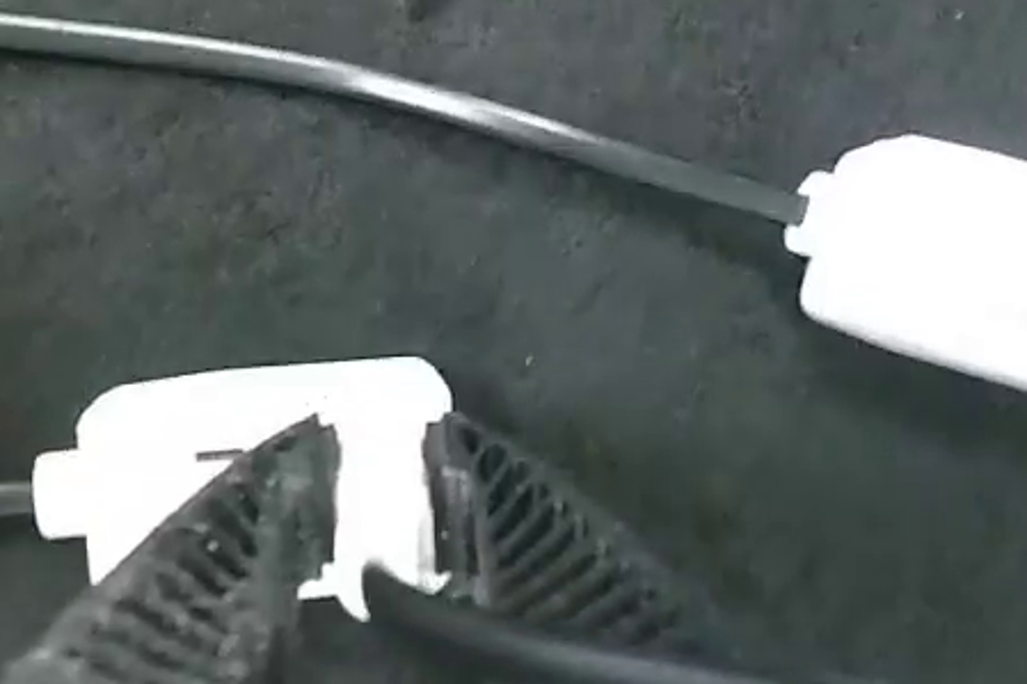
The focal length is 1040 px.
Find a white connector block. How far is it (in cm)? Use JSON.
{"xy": [1016, 273], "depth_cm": 14.2}
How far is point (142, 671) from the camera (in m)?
0.088
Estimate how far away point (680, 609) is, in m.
0.097
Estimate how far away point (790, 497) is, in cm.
16.7
